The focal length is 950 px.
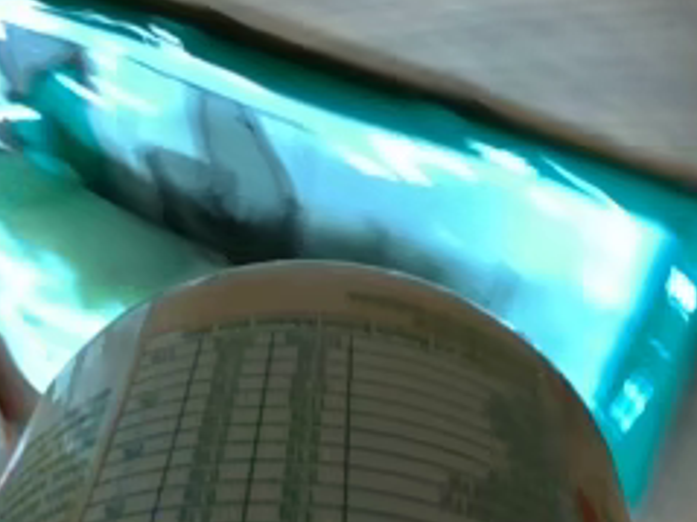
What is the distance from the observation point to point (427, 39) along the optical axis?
0.15 metres

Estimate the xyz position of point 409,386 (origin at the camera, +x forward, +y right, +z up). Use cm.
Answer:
(8.2, 0.5, -1.1)

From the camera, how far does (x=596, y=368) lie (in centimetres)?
17.4

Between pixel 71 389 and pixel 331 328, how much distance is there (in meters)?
0.03

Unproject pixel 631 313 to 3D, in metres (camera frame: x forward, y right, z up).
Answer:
(0.162, 0.047, -0.009)

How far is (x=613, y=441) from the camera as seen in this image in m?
0.18

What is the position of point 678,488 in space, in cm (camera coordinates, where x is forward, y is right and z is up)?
(19.9, 6.8, -4.7)

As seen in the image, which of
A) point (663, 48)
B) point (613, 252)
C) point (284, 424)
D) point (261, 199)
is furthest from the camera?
point (261, 199)

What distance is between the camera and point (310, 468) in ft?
0.24

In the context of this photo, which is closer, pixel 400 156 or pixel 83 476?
pixel 83 476

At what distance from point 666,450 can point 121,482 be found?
0.476ft

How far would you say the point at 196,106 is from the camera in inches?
6.78

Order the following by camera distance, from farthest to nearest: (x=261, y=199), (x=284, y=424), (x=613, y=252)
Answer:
(x=261, y=199), (x=613, y=252), (x=284, y=424)

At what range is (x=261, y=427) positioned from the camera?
0.249 ft

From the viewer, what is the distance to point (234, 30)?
0.546 feet

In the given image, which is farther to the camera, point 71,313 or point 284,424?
point 71,313

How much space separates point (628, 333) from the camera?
16.5cm

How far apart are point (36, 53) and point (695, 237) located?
4.92 inches

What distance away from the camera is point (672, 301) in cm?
15.6

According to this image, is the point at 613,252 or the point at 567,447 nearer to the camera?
the point at 567,447

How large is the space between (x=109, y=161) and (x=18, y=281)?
30 millimetres

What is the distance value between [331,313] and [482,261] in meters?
0.08

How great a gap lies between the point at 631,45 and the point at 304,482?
0.09m
